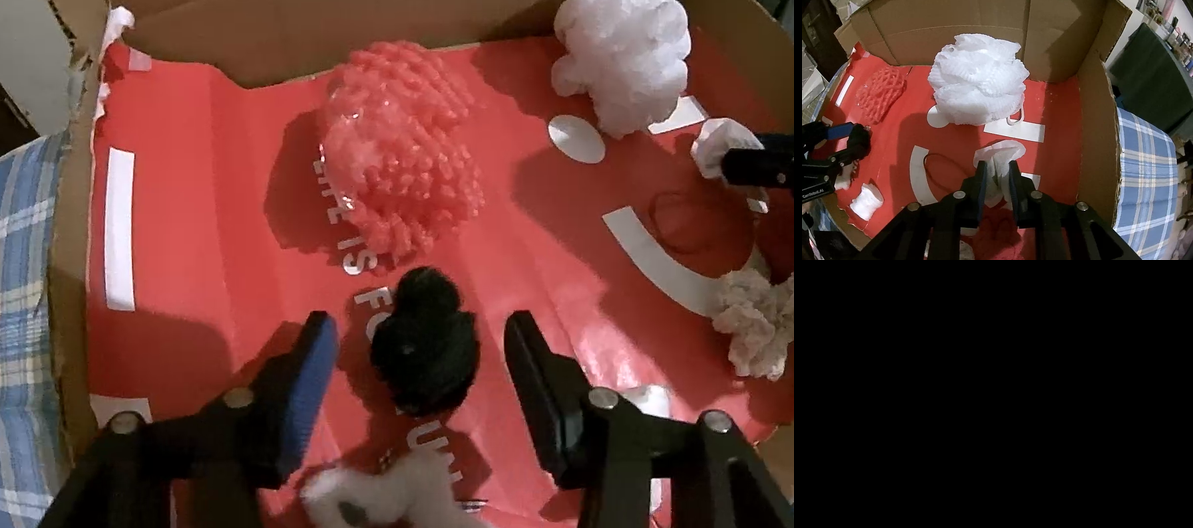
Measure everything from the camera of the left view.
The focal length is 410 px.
Prompt: Please tell me the depth of the black fuzzy ball at x=425, y=354 as seen from the camera. Measure in mm. Leave out the unit.
Response: 107

Prompt: How much is the width of the black fuzzy ball at x=425, y=354? Measure in mm. Leave out the unit.
Response: 32

